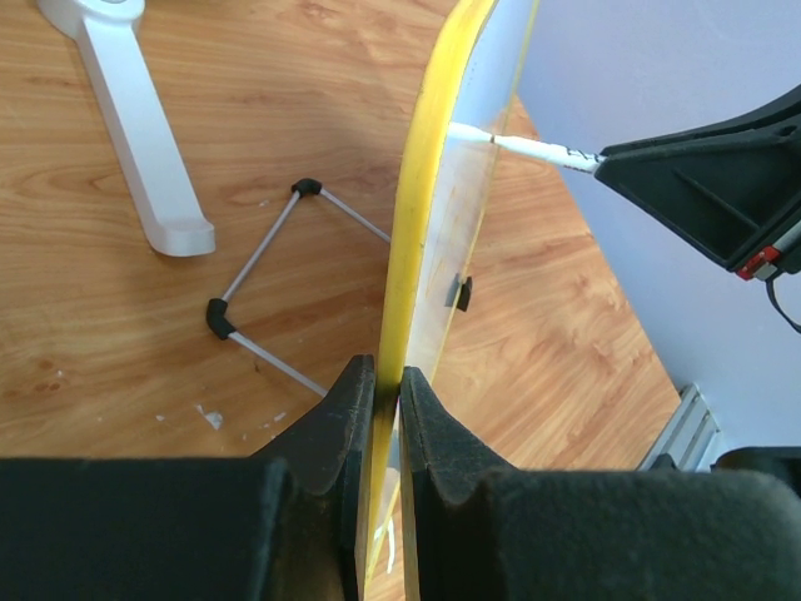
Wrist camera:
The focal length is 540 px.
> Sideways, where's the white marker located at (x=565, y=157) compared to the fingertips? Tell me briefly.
Estimate: 3.5 inches to the right.
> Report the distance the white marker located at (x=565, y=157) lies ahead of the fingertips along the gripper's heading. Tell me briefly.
Approx. 6.1 inches.
